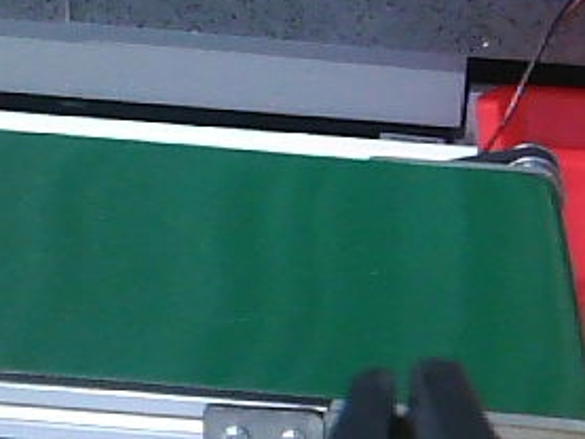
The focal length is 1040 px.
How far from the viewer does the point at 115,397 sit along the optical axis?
299 mm

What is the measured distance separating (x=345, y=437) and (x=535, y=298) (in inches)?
9.83

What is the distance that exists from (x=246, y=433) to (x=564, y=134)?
35.1 centimetres

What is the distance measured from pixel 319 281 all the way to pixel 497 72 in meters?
0.283

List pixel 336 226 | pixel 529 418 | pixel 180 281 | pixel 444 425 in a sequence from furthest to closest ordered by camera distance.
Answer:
1. pixel 336 226
2. pixel 180 281
3. pixel 529 418
4. pixel 444 425

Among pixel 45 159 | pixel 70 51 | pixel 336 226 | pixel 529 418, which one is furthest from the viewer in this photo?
pixel 70 51

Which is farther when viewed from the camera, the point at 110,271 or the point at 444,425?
the point at 110,271

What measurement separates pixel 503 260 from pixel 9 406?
16.3cm

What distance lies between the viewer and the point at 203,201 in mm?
387

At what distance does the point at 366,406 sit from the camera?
4.02 inches

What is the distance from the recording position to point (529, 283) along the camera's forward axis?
34.1 centimetres

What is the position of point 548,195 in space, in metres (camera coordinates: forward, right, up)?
(0.396, 0.099, 0.009)

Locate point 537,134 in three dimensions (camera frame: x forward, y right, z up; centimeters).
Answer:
(58.7, 14.1, 4.9)

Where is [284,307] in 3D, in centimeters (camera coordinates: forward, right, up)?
(33.1, -0.2, -2.7)

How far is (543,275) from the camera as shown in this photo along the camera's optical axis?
1.137 ft

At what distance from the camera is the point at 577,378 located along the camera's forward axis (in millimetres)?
300

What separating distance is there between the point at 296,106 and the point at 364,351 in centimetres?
31.9

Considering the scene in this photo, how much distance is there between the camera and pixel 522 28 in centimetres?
55.2

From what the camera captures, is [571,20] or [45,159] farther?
[571,20]

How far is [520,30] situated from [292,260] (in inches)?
10.28

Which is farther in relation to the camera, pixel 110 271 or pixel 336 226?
pixel 336 226

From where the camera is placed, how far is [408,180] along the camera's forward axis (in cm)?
40.3

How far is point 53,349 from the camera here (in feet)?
1.026
